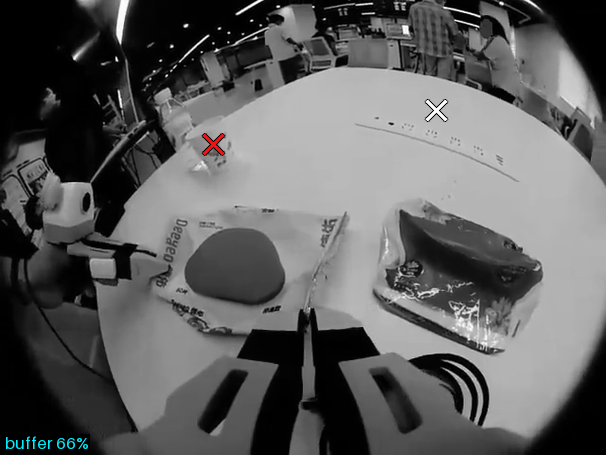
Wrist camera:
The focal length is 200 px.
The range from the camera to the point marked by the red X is 0.262m.
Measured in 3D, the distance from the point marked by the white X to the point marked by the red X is 0.435m.
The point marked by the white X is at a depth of 0.308m.
